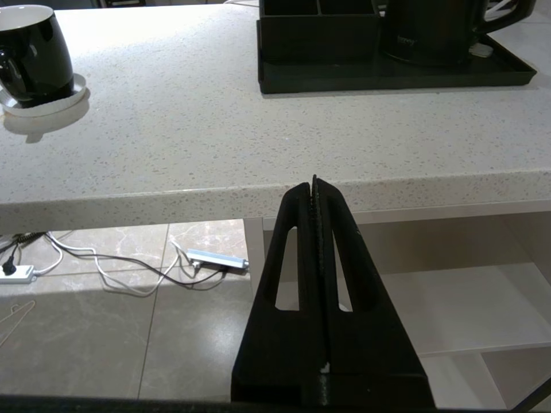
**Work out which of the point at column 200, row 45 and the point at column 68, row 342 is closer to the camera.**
the point at column 200, row 45

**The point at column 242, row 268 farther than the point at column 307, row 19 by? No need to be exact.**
Looks like 92 cm.

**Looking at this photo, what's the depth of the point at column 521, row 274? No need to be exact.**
The point at column 521, row 274 sits about 71 cm away.

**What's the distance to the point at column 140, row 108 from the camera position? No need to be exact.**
Approximately 44 cm.

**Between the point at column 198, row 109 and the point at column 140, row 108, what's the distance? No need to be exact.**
Around 7 cm.

